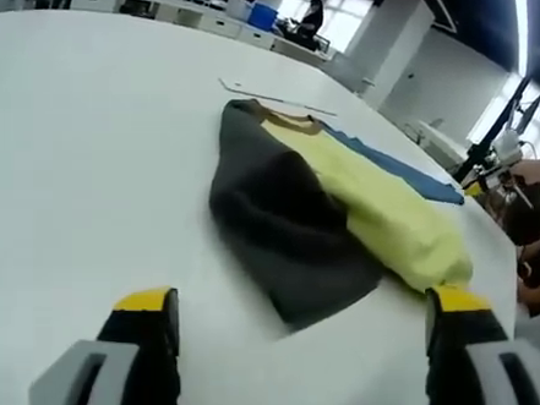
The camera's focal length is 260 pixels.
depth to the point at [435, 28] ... 141.5 in
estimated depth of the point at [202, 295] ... 5.4 in
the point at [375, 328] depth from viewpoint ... 6.4 in
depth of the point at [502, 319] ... 8.8 in
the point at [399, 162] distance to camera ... 19.8 in
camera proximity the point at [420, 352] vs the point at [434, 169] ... the point at [420, 352]
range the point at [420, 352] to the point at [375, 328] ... 2.0 in
